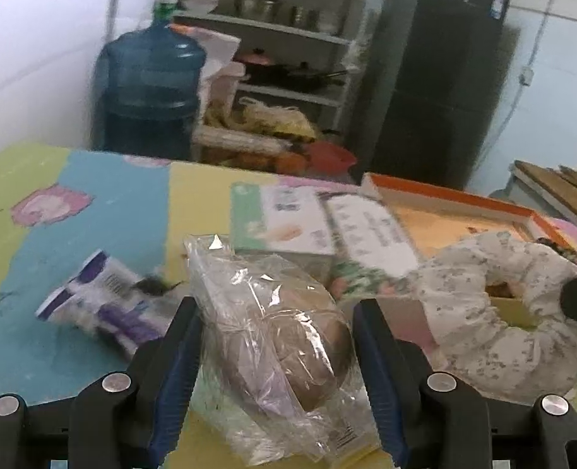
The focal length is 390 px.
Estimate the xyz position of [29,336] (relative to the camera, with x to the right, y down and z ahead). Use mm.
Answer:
(-163, 68, 203)

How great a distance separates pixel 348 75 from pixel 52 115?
5.342ft

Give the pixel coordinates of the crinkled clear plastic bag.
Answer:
(271,343)

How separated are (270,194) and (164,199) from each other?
142 millimetres

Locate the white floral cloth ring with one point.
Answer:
[505, 312]

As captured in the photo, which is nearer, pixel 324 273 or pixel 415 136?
pixel 324 273

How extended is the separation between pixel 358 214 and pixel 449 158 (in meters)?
2.064

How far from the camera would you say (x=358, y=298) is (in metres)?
0.222

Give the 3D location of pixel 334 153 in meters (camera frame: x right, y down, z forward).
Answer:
(0.162, -0.280, 1.333)

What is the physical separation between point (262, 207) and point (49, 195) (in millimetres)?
228

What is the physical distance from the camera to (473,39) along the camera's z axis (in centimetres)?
170.0

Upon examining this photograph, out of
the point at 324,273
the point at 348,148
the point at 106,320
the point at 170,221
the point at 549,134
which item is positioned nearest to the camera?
the point at 106,320

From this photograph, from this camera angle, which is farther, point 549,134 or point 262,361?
point 549,134

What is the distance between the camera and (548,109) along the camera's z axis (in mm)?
1611

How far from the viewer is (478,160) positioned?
7.149ft

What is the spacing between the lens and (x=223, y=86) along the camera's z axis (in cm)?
135.9

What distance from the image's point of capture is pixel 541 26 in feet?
5.162

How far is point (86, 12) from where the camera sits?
0.623 meters

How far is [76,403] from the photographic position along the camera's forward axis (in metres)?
0.069
